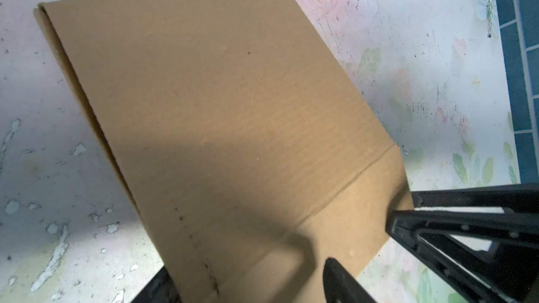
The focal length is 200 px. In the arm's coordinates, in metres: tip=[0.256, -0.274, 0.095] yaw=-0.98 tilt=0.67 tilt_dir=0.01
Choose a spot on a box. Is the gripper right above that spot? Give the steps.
Box: pixel (253, 152)
Going straight down, the gripper lands at: (248, 268)
Offset right in the image: about 0.004 m
Offset up in the image: about 0.050 m
Image right, in the arm's axes = (cos(yaw), sin(yaw)) = (cos(-0.98), sin(-0.98)) = (0.557, -0.830)
Image up, in the arm's axes = (-sin(yaw), cos(yaw)) = (0.830, 0.557)
Move = offset right * image right + offset up * image up = 0.004 * (0.557, -0.830) + 0.050 * (0.830, 0.557) = (0.044, 0.025) m
Target = tip + move = (0.256, -0.274) + (0.044, 0.025) = (0.300, -0.249) m
Distance to move = sqrt(0.044^2 + 0.025^2) = 0.051 m
Lined up (within 0.02 m)? 0.051 >= 0.02, so no
